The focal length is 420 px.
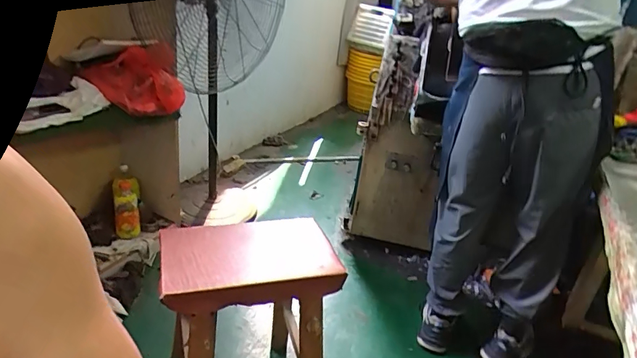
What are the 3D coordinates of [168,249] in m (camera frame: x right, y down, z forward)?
(-0.325, 0.151, 0.917)

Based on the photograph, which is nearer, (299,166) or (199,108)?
(199,108)

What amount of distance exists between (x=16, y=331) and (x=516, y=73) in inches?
44.82

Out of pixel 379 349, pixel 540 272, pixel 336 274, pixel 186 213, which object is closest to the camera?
pixel 336 274

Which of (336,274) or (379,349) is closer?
(336,274)

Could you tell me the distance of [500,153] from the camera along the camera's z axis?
1091mm

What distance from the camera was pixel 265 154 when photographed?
285.2 centimetres

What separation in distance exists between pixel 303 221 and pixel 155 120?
2.786 ft

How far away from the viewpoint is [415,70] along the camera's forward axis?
1657mm

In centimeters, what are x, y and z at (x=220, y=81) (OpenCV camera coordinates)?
(-41.9, -41.6, 180.5)

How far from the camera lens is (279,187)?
2.634m

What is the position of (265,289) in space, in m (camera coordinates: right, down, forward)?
(-0.105, 0.220, 0.844)

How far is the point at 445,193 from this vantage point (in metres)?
1.287

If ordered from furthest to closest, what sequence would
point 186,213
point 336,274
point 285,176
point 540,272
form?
point 285,176
point 186,213
point 540,272
point 336,274

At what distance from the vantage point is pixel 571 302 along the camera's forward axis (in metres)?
1.514

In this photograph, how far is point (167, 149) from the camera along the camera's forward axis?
165.7 centimetres

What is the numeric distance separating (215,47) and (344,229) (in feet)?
3.179

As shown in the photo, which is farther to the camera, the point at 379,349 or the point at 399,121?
the point at 399,121

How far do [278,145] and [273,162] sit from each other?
241mm

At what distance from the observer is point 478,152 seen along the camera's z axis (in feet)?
3.732

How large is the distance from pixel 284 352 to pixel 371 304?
434mm

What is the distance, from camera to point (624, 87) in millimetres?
1819

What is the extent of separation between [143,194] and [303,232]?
1.005 m
